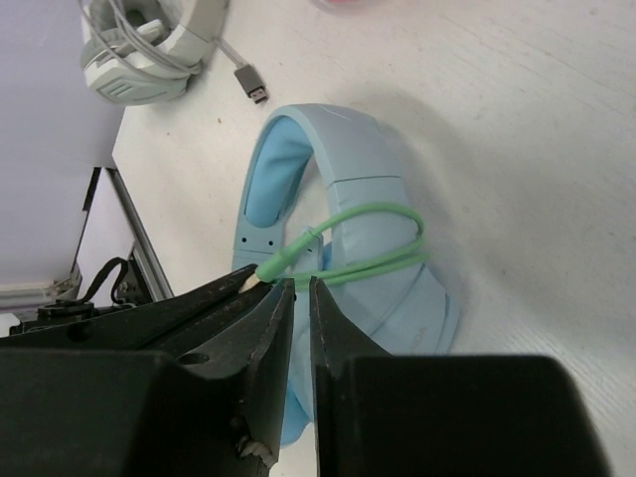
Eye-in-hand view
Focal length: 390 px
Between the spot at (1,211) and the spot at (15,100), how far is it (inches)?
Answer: 7.7 in
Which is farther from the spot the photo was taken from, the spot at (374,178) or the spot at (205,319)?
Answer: the spot at (374,178)
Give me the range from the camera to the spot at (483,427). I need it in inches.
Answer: 1.2 in
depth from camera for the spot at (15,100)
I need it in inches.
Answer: 21.0 in
